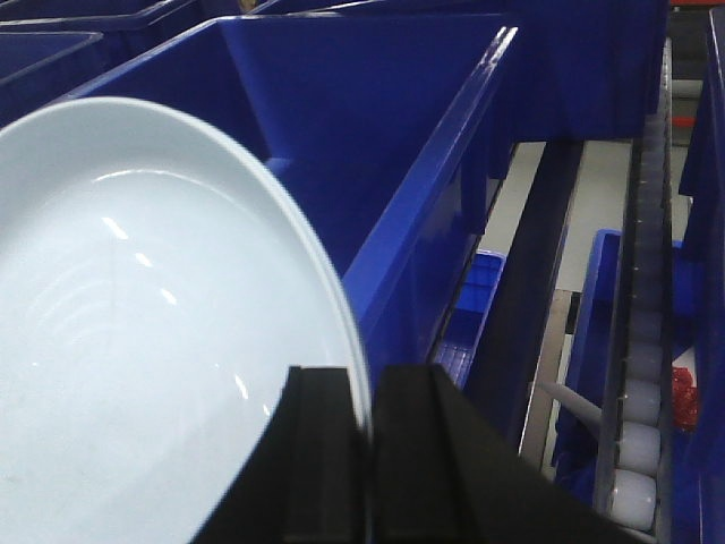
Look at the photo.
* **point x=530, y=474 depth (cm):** 7.7
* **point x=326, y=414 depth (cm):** 9.6
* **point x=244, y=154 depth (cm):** 13.2
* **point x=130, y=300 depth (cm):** 16.9
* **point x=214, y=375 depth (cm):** 15.8
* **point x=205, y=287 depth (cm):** 16.2
